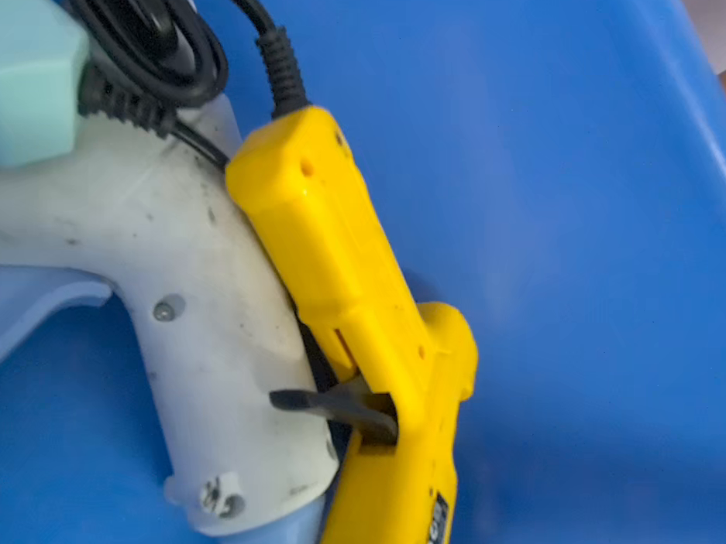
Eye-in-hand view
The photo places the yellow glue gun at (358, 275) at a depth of 13 centimeters.
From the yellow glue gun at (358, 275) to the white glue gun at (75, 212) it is 7 centimeters.
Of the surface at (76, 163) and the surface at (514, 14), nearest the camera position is the surface at (76, 163).
